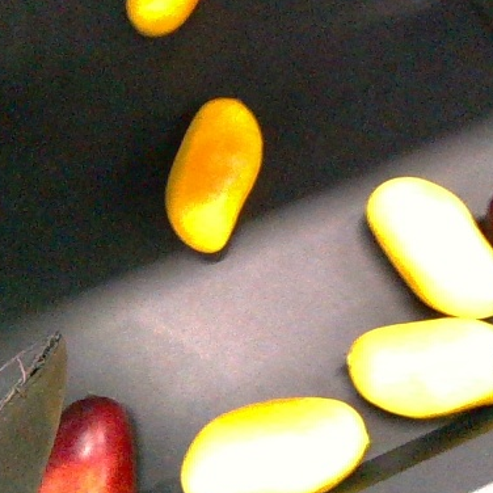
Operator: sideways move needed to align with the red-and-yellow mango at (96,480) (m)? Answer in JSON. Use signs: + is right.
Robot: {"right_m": -0.085}
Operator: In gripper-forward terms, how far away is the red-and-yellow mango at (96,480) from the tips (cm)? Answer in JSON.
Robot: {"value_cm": 10.2}
